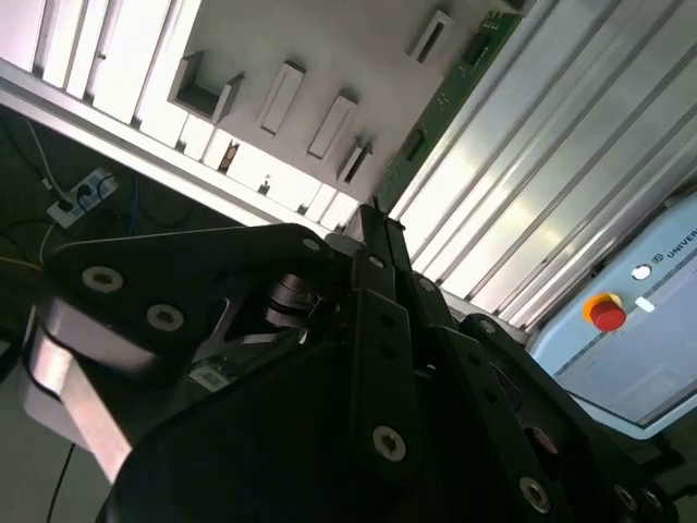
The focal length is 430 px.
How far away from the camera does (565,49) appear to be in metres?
0.34

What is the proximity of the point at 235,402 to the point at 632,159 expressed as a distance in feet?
1.41

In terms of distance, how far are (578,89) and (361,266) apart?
1.082ft

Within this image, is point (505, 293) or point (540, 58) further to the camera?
point (505, 293)

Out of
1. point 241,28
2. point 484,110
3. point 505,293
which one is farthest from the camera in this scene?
point 505,293

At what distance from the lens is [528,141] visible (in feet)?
1.22

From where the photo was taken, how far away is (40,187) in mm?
1273

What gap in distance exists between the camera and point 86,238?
1352 mm

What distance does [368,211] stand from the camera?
164 millimetres

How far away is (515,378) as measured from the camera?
0.11m

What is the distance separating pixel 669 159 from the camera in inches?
15.01

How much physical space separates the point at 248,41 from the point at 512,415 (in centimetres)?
32.7

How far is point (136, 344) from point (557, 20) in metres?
0.38

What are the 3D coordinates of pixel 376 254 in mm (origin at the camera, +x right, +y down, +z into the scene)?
(9, -1, 131)

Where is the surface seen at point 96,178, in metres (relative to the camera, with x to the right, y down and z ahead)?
(-0.728, -0.232, 1.243)

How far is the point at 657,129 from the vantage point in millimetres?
367

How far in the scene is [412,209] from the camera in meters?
0.41

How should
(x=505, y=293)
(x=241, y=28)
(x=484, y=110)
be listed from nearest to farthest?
1. (x=241, y=28)
2. (x=484, y=110)
3. (x=505, y=293)

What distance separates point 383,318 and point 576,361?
450 mm

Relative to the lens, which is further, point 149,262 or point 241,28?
point 241,28

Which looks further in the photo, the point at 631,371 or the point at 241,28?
the point at 631,371

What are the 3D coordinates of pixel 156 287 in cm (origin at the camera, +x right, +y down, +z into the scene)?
(-3.4, 0.5, 7.7)

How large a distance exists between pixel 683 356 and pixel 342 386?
0.54 m
